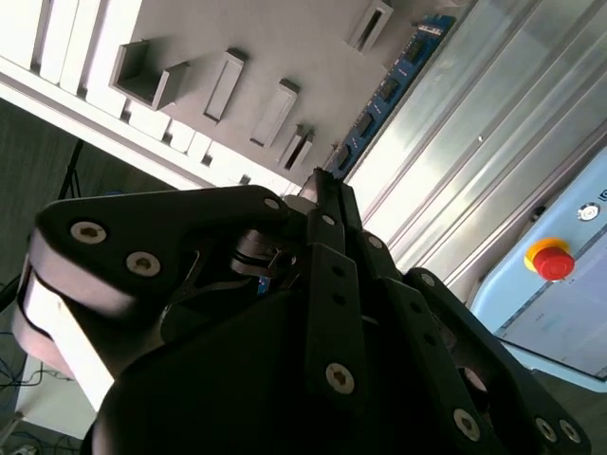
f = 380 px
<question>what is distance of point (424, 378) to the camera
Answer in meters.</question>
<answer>Roughly 0.075 meters.</answer>
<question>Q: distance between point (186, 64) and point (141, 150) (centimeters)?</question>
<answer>It's about 9.6 centimeters.</answer>
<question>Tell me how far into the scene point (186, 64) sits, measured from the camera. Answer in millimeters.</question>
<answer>About 299 millimeters.</answer>
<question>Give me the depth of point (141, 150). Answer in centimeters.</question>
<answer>I'd say 34.9 centimeters.</answer>
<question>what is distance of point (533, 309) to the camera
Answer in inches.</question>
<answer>Depth: 14.6 inches.</answer>
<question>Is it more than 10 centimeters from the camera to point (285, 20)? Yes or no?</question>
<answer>yes</answer>
